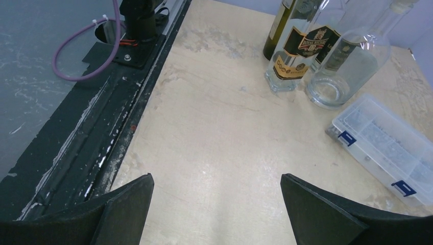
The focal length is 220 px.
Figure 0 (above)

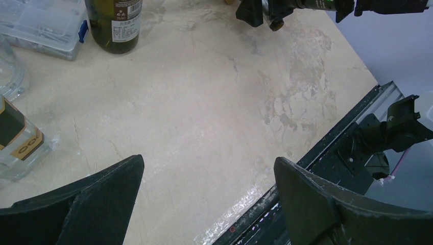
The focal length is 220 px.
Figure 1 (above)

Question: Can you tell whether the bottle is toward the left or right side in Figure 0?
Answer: Right.

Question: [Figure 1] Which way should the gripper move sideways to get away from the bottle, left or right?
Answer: Right.

